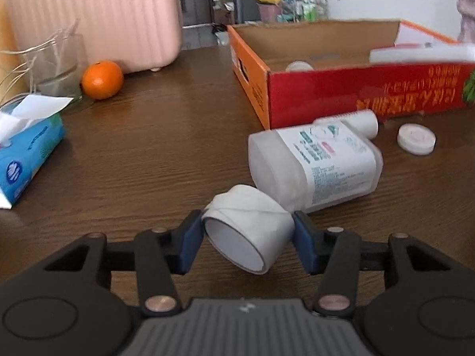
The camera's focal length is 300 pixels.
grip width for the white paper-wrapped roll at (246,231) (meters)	0.04
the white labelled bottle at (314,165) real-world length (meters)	0.10
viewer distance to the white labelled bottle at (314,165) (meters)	0.19
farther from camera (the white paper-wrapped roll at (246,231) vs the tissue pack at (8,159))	tissue pack
